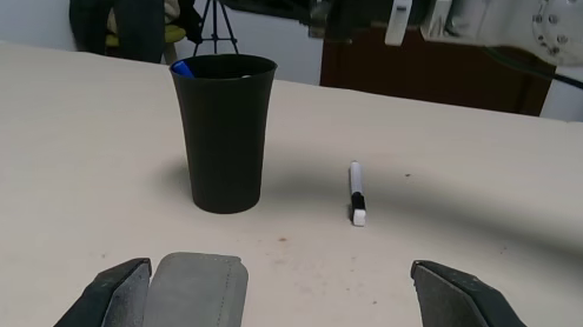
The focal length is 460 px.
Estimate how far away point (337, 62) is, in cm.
219.3
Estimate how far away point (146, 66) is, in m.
0.840
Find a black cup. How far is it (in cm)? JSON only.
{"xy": [225, 100], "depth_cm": 32.8}
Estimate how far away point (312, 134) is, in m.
0.537
